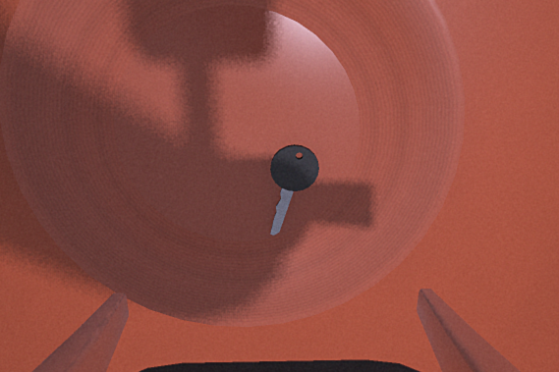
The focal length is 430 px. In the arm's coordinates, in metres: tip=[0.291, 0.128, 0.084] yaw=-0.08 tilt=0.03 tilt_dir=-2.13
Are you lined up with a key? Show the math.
Key: pixel (292, 177)
Spot straight below the gripper: (275, 170)
Offset right in the picture ≈ 0.009 m
Offset up in the picture ≈ -0.004 m
Picture right, in the arm's axes = (cos(yaw), sin(yaw)) = (cos(-0.08), sin(-0.08)) = (0.997, -0.080)
Picture up, in the arm's axes = (-sin(yaw), cos(yaw)) = (0.080, 0.997)
Move = offset right × picture right + offset up × picture up = 0.009 × (0.997, -0.080) + (-0.004) × (0.080, 0.997) = (0.009, -0.005) m
New position = tip + move = (0.291, 0.128) + (0.009, -0.005) = (0.300, 0.123) m
Length of the move = √(0.009² + (-0.005)²) = 0.010 m
Lined up (within 0.02 m)? 0.010 < 0.02, so yes
